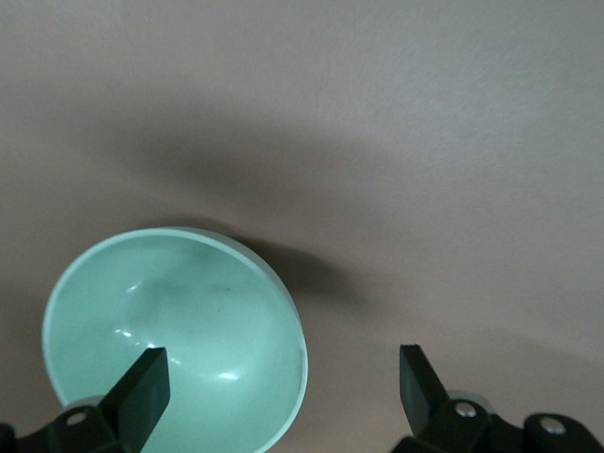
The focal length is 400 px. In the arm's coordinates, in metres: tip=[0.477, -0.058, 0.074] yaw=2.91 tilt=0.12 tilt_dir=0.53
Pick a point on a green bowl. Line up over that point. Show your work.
Green bowl: pixel (183, 290)
Where the gripper would land: (294, 315)
Error right in the image ≈ -0.071 m
Error up in the image ≈ -0.004 m
Image right, in the arm's axes = (cos(yaw), sin(yaw)) = (cos(2.91), sin(2.91)) = (-0.973, 0.230)
Image up, in the arm's axes = (-sin(yaw), cos(yaw)) = (-0.230, -0.973)
Move = error right × image right + error up × image up = -0.071 × (-0.973, 0.230) + (-0.004) × (-0.230, -0.973) = (0.070, -0.012) m
Goal = tip + move = (0.477, -0.058) + (0.070, -0.012) = (0.547, -0.070) m
Distance to move = √(0.070² + (-0.012)²) = 0.071 m
Lined up before moving (within 0.02 m)? 0.071 ≥ 0.02, so no
